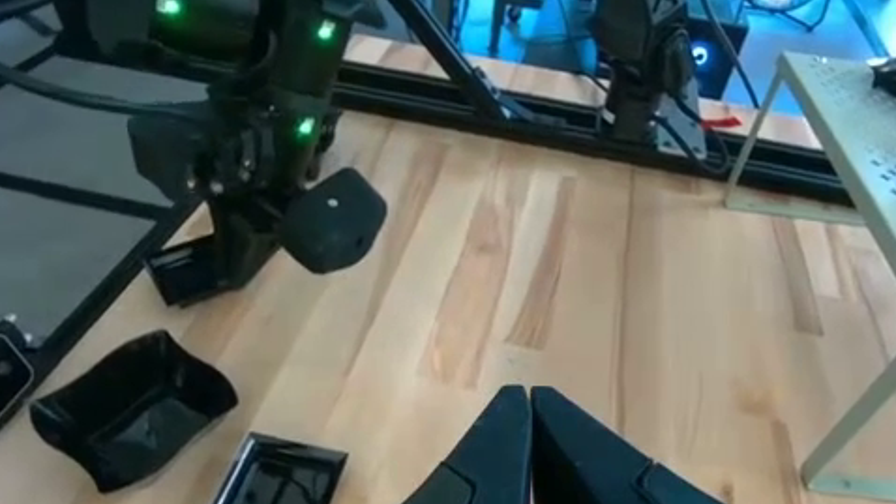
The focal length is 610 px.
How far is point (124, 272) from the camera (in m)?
0.464
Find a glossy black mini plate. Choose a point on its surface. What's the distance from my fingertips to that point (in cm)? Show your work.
Where the fingertips would meet: at (543, 418), depth ≈ 10.9 cm
Glossy black mini plate: at (272, 499), depth ≈ 34.5 cm
Forward = object depth - fingertip depth = 34.5 - 10.9 = 23.6 cm
Right of the fingertips ≈ -13.1 cm
Down from the fingertips ≈ 8.6 cm
Distance = √(forward² + right² + down²) = √(23.6² + (-13.1)² + 8.6²) = 28.3 cm
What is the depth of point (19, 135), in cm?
199.1
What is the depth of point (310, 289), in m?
0.471
